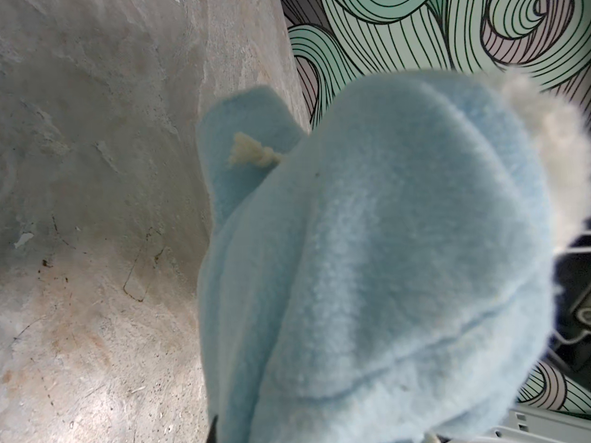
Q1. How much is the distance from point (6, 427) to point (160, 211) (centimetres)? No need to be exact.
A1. approximately 16 centimetres

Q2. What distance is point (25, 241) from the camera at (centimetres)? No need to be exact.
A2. approximately 15 centimetres

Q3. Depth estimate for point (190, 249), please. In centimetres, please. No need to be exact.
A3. approximately 27 centimetres

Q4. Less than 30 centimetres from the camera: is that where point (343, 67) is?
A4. nope

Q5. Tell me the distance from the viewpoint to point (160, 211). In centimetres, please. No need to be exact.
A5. approximately 24 centimetres

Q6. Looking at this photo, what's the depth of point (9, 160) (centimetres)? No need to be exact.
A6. approximately 15 centimetres

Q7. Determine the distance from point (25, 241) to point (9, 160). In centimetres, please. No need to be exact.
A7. approximately 4 centimetres

